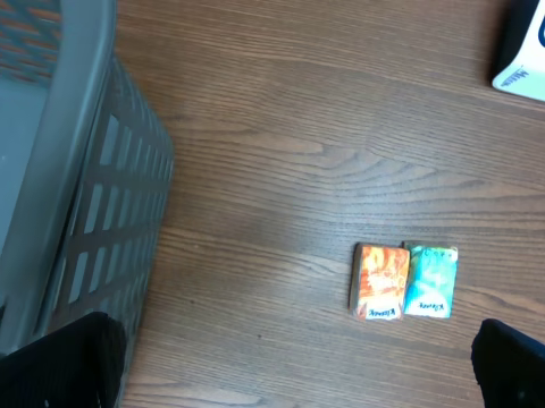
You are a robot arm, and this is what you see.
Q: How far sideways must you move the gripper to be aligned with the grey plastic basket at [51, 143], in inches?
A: left: 3.0 in
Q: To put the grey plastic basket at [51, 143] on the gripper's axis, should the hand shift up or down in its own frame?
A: up
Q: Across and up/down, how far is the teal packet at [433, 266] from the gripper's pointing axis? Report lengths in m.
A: right: 0.142 m and down: 0.150 m
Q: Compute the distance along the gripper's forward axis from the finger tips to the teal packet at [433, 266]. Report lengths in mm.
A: 240 mm
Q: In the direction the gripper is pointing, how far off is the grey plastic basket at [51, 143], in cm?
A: 4.1 cm
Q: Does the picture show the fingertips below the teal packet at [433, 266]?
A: yes
